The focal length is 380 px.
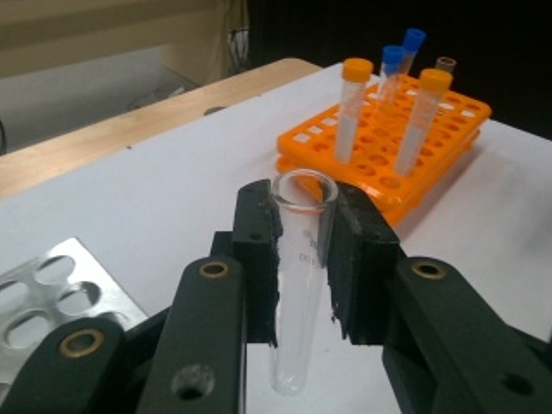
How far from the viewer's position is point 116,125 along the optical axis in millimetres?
461

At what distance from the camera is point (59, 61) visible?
1374mm

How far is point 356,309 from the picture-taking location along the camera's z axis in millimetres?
84

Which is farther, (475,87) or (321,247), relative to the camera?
(475,87)

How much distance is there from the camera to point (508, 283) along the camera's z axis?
30.0 centimetres

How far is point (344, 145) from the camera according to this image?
30.6 cm

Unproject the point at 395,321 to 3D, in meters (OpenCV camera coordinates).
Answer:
(0.025, 0.024, 0.078)

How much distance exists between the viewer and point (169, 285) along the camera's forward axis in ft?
0.877

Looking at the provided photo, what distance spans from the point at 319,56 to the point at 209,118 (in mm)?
1105

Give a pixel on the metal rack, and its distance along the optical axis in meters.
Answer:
(6, 302), 0.169 meters

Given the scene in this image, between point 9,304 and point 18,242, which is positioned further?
point 18,242

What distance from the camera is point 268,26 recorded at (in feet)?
4.630

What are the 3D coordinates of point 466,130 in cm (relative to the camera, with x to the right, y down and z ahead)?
(19.1, -7.7, 38.2)

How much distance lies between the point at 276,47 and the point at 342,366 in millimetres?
1420

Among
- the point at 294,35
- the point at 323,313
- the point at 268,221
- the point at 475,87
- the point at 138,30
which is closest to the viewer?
the point at 268,221

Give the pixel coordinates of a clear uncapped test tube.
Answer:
(297, 285)

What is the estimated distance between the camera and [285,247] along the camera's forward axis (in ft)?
0.302

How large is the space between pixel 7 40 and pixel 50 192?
49.25 inches

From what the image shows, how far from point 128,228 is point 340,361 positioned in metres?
0.193
